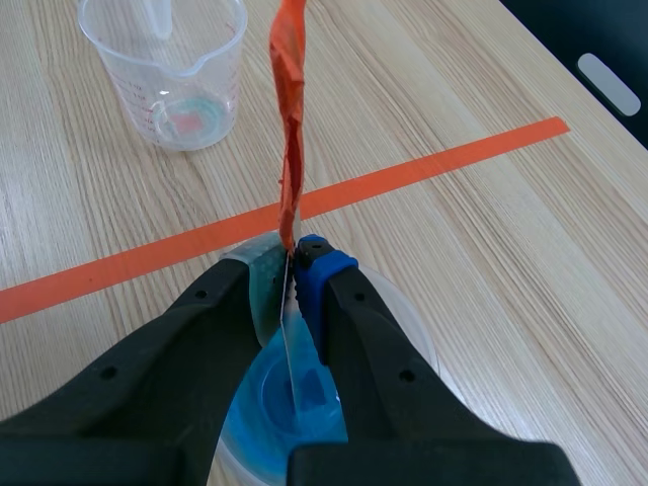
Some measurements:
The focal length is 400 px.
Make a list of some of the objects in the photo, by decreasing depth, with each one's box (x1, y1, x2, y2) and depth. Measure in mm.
- orange tape strip: [0, 117, 569, 323], 231 mm
- clear plastic measuring cup: [78, 0, 247, 150], 215 mm
- clear container with blue liquid: [218, 268, 438, 486], 199 mm

